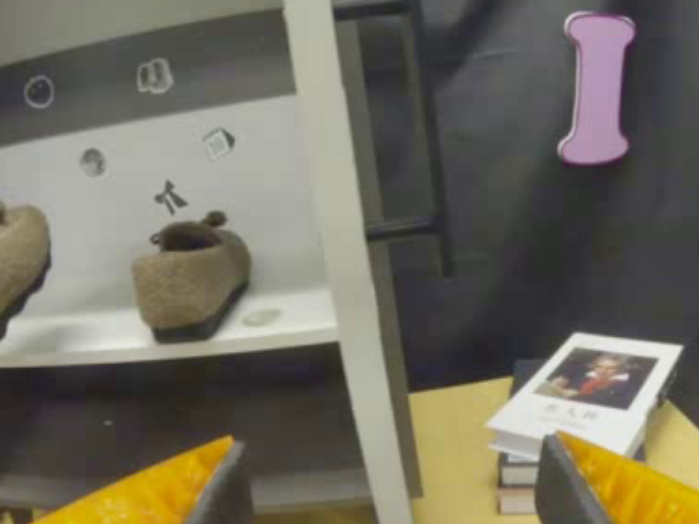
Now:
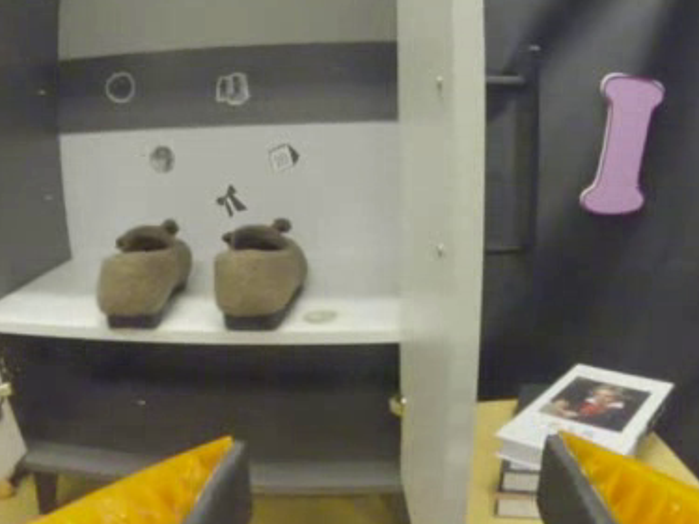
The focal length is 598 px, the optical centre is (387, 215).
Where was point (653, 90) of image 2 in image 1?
[622, 27]
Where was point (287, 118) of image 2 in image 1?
[216, 100]
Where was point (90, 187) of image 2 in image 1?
[22, 201]
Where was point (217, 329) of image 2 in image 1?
[145, 343]
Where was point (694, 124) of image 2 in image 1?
[671, 58]
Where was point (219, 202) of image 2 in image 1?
[157, 200]
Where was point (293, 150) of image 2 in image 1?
[228, 134]
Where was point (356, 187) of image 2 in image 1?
[301, 166]
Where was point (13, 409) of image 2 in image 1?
out of view
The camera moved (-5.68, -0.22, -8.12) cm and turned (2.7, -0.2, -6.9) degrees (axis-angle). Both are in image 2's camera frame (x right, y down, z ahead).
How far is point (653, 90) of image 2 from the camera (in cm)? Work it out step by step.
In image 1: (622, 27)
Lens distortion: too large to triangulate
Depth ≈ 103.9 cm
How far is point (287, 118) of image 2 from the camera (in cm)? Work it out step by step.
In image 1: (216, 100)
Lens distortion: too large to triangulate
Depth ≈ 80.9 cm
